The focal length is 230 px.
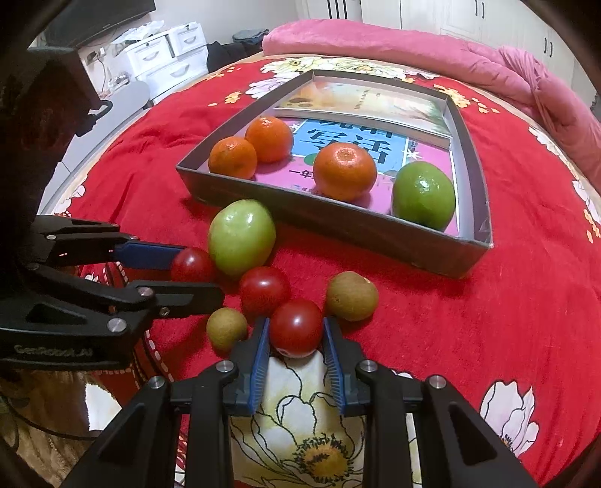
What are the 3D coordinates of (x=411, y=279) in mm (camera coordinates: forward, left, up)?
(124, -66, -10)

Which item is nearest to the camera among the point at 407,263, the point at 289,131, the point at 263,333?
the point at 263,333

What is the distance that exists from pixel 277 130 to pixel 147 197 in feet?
0.475

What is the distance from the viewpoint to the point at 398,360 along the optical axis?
102 mm

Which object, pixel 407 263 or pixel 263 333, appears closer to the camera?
pixel 263 333

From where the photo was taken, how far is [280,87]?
236 mm

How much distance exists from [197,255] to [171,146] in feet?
0.791

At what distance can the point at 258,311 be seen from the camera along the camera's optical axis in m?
0.118

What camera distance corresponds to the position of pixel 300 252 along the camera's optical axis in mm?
142

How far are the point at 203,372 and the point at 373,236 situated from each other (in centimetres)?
10.7

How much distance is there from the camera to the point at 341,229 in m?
0.133

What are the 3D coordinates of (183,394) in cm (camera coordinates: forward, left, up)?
(6.3, 4.0, -4.6)

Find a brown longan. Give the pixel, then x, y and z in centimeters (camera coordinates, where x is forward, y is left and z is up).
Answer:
(351, 295), at (10.8, -2.6, -1.6)

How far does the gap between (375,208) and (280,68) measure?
1.392 ft

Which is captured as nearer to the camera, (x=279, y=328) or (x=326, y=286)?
(x=279, y=328)

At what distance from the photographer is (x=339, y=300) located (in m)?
0.111

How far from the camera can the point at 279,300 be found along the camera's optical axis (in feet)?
0.387

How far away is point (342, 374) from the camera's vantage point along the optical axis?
7.4cm
